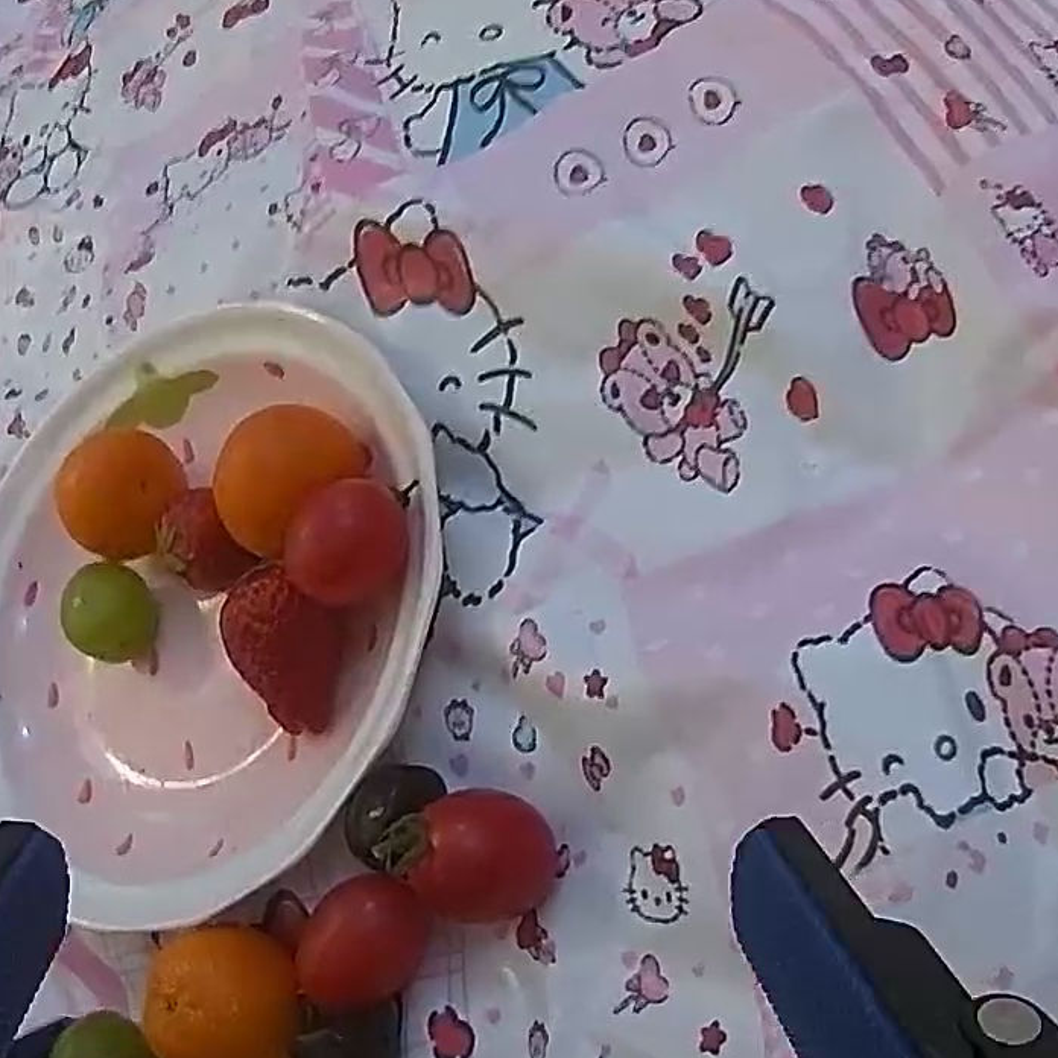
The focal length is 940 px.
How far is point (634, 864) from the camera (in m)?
0.19
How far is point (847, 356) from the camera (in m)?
0.20
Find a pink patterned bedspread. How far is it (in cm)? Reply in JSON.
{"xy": [972, 152], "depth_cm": 17.8}
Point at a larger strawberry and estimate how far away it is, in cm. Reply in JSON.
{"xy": [280, 640], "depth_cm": 24.4}
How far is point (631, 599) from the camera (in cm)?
20.7
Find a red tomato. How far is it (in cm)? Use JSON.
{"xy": [364, 943], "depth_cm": 20.3}
